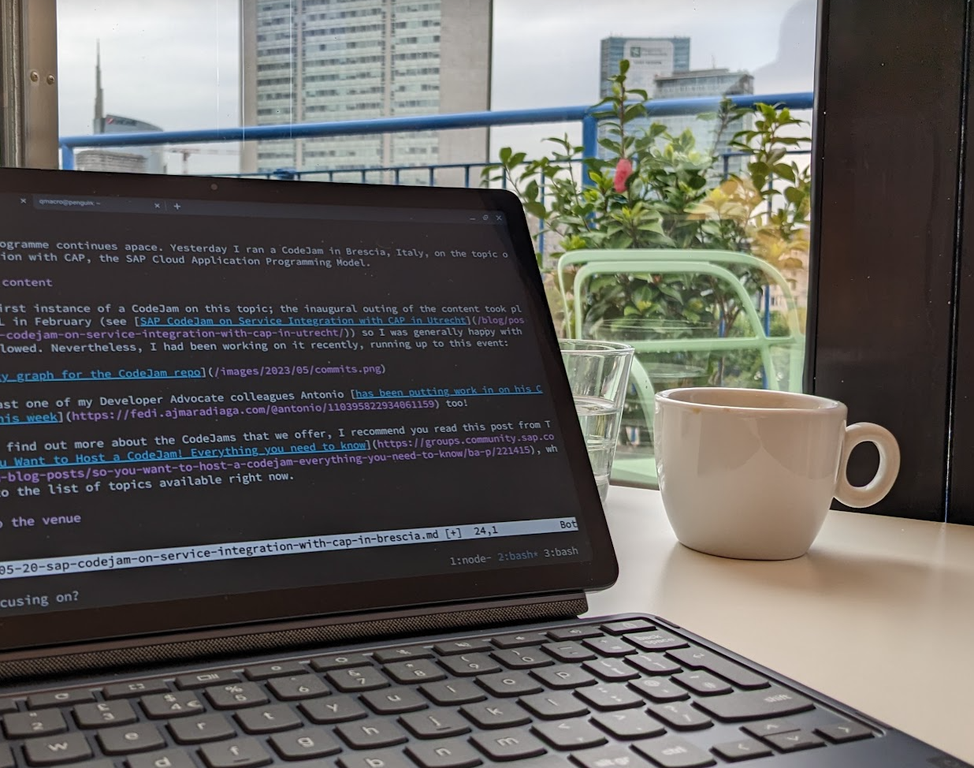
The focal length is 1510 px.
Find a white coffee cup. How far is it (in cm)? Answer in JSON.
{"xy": [760, 467], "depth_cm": 69.1}
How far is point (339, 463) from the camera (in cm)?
60.7
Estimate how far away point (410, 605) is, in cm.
59.7
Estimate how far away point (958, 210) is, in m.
0.766
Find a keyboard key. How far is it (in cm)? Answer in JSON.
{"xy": [755, 704], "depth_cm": 55.7}
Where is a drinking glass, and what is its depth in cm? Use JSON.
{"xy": [597, 397], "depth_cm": 75.2}
